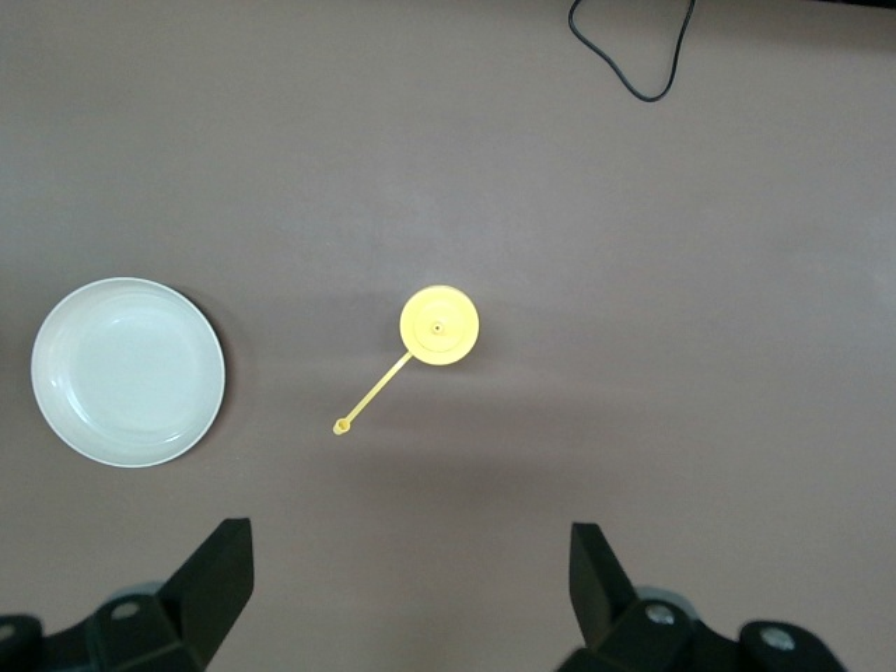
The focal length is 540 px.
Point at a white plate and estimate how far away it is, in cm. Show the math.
Pixel: (126, 357)
Edges: (33, 364), (222, 381)
Size in the image = sqrt((222 - 33)^2 + (381 - 364)^2) = 190 px
True size: about 19.3 cm
Distance from the camera = focal length * true size / size in the image = 540 * 19.3 / 190 = 54.9 cm
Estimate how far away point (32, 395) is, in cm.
57.8
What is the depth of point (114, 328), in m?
0.57
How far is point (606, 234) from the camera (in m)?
0.58
